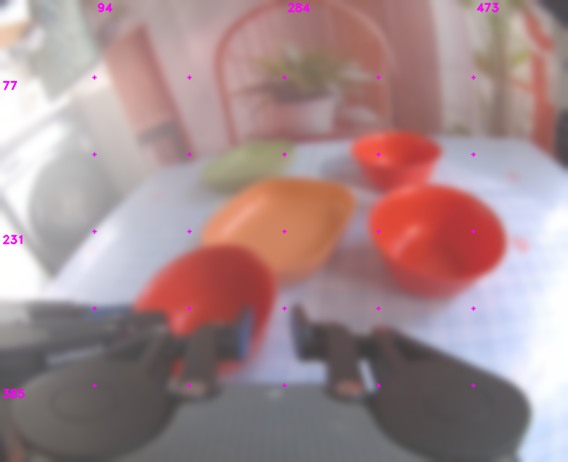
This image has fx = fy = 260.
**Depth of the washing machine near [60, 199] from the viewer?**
In camera coordinates, the washing machine near [60, 199] has a depth of 103.4 centimetres.

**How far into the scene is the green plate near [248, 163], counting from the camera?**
The distance from the camera to the green plate near [248, 163] is 45.9 centimetres.

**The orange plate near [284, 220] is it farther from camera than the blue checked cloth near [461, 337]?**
yes

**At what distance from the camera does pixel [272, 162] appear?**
The camera sees pixel [272, 162] at a depth of 44.0 centimetres.

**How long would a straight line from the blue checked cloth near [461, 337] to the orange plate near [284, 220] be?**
Measured point to point, the blue checked cloth near [461, 337] and the orange plate near [284, 220] are 21.9 centimetres apart.

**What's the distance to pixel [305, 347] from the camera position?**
The range from the camera to pixel [305, 347] is 9.4 centimetres.

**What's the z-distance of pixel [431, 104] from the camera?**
From the viewpoint of this photo, pixel [431, 104] is 46.7 centimetres away.

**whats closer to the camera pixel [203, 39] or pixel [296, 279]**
Of pixel [203, 39] and pixel [296, 279], the shallower in depth is pixel [296, 279].

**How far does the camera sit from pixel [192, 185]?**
Relative to the camera, pixel [192, 185] sits at a depth of 46.7 centimetres.

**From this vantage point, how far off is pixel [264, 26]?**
Seen from the camera, pixel [264, 26] lies at a depth of 42.4 centimetres.

